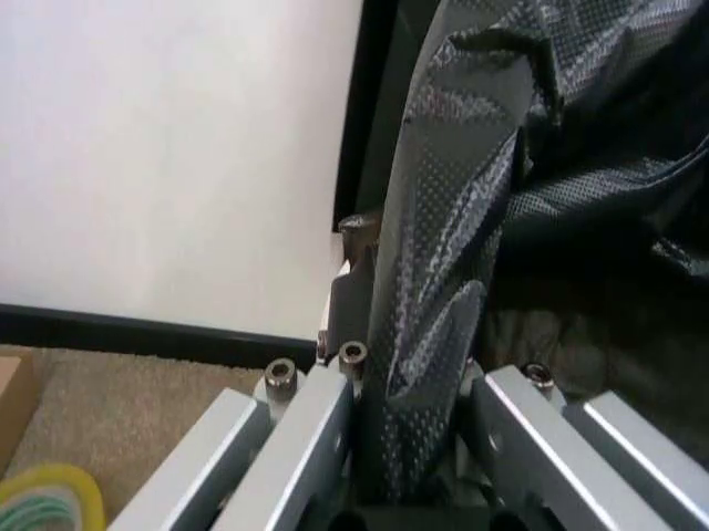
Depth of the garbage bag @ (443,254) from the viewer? 8.5 cm
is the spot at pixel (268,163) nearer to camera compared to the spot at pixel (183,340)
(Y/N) Y
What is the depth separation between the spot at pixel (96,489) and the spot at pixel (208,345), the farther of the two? 14.3 cm
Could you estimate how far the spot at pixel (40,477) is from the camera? 35.0 cm
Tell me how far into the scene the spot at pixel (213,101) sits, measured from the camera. 36.1 cm
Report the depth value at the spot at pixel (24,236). 41.0 cm
